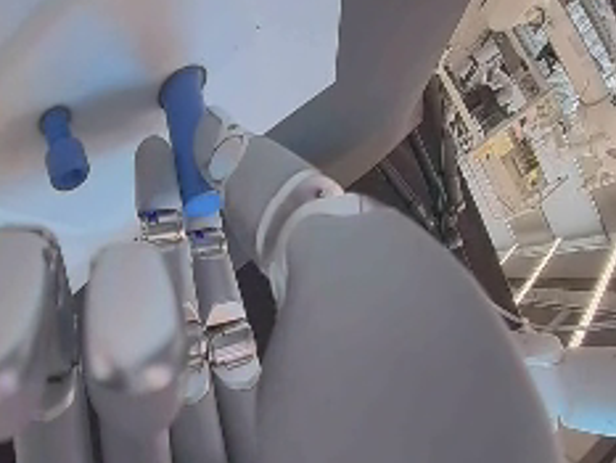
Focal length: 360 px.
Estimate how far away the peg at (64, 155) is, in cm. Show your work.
Real size ~ 2.4 cm
Endpoints: (52, 106), (73, 188)
Size in pixels = sqrt((73 - 52)**2 + (188 - 106)**2) = 85 px
Distance from the camera = focal length * real size / size in pixels = 360 * 2.4 / 85 = 10.2 cm
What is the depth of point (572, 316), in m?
3.501
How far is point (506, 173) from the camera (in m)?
2.893
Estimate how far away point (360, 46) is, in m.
0.216
